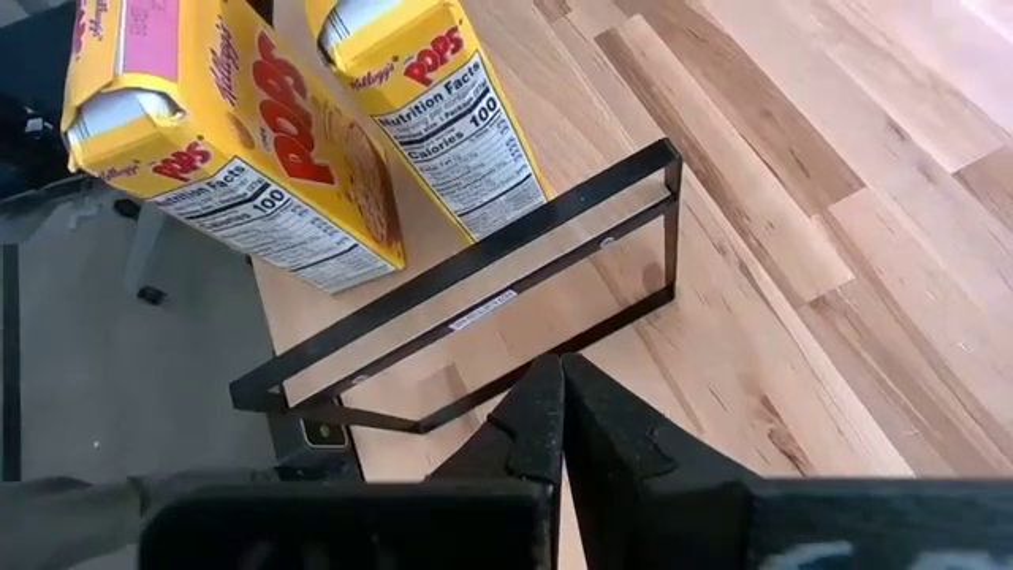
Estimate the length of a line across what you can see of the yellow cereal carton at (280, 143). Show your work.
Physical size ≈ 12.9 cm
Edge pixels: (74, 44), (392, 198)
Size in the image = √((392 - 74)² + (198 - 44)²) = 353 px
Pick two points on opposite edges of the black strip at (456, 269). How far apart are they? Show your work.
Physical size ≈ 20.4 cm
Edge pixels: (233, 403), (668, 142)
Size in the image = √((668 - 233)² + (403 - 142)²) = 507 px
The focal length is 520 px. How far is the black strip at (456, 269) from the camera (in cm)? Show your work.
Distance from the camera = focal length · physical size / size in the image = 520 · 20.4 / 507 = 20.9 cm
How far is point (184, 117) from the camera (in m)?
0.136
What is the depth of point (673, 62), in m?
0.418
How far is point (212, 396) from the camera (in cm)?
145.4
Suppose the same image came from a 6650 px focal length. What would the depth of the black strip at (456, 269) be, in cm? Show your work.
Distance from the camera = focal length · physical size / size in the image = 6650 · 20.4 / 507 = 267.6 cm
